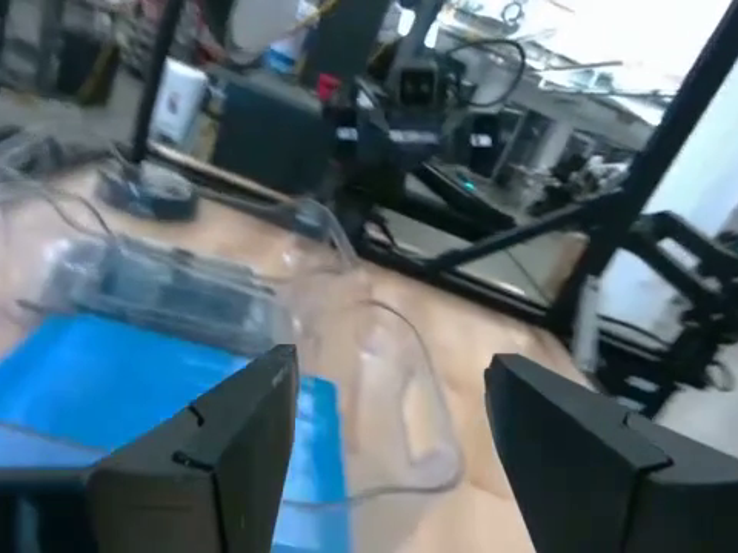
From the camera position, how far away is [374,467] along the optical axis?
301 millimetres

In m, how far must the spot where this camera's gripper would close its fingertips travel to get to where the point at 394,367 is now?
0.302

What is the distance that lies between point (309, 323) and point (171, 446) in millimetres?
355

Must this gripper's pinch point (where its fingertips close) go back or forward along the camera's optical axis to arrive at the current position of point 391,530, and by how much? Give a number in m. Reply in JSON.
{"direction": "forward", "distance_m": 0.155}

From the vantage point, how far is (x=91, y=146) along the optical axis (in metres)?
0.565

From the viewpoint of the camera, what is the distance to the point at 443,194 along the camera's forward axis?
2.454 feet

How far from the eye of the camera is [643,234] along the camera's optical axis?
738mm

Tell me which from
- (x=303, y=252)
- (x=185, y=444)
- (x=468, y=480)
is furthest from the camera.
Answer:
(x=303, y=252)

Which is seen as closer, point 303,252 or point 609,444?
point 609,444

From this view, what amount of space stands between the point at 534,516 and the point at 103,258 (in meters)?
0.374

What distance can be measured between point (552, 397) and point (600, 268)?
72.5cm

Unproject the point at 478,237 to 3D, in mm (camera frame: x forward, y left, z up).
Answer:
(754, -163, 59)

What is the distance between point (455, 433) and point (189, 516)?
0.331 m

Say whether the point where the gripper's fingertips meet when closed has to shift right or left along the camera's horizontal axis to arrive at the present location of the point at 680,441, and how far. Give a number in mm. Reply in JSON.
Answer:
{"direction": "right", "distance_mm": 36}

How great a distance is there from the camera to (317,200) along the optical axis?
62.9cm

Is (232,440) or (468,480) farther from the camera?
(468,480)

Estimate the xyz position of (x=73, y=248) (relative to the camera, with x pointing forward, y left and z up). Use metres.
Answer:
(0.370, 0.227, 0.022)

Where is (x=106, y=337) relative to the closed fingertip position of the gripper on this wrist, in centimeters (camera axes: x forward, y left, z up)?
(19.3, 16.9, -1.8)

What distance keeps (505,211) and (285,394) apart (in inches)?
27.68

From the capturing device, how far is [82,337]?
0.294 meters

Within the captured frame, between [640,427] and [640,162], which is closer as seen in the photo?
[640,427]

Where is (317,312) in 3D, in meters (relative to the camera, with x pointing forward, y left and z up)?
(0.435, 0.046, -0.032)

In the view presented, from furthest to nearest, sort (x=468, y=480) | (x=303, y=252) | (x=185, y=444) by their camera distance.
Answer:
(x=303, y=252)
(x=468, y=480)
(x=185, y=444)

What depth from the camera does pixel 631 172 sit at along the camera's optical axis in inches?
27.18

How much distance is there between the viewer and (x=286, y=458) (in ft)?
0.314

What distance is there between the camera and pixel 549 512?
0.263ft

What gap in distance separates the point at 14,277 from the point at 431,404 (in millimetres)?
307
